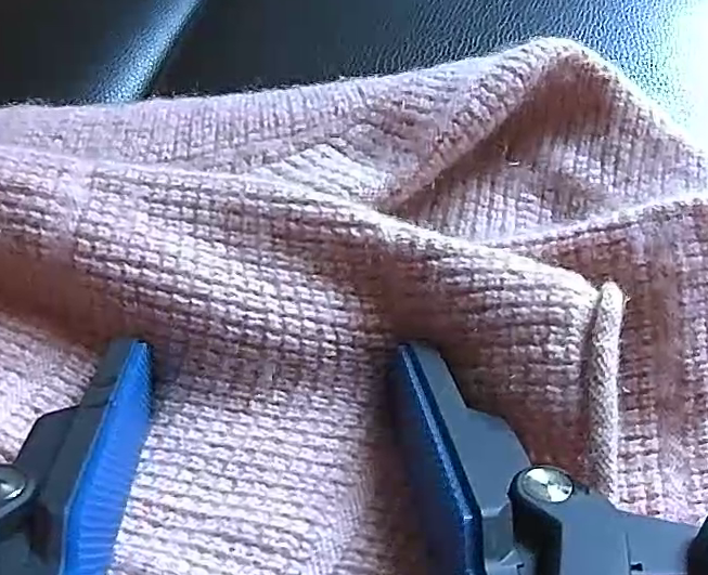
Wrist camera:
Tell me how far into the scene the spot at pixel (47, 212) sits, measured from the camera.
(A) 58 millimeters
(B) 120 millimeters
(B) 120 millimeters
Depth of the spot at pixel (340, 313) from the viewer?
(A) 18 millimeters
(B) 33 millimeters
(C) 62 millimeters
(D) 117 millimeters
(D) 117 millimeters
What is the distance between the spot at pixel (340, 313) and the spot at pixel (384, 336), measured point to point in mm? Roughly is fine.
9 millimeters
